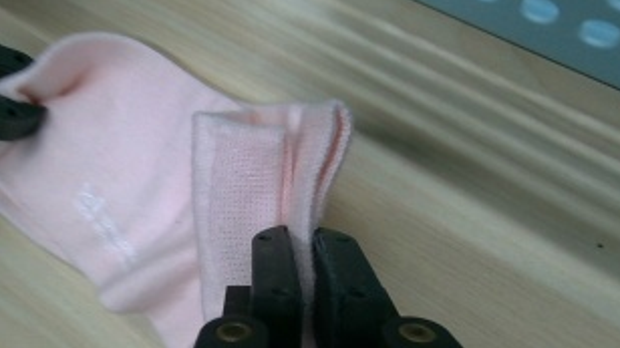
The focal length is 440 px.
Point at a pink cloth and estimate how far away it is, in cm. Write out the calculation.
Location: (162, 169)
Edge pixels: (113, 311), (186, 72)
Span in the image = √((186 − 113)² + (311 − 72)²) = 250 px
True span ≈ 9.1 cm
Depth = focal length × true span ÷ span in the image = 440 × 9.1 ÷ 250 = 16.0 cm
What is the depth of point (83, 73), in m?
0.167
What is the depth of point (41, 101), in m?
0.173
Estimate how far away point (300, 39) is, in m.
0.152
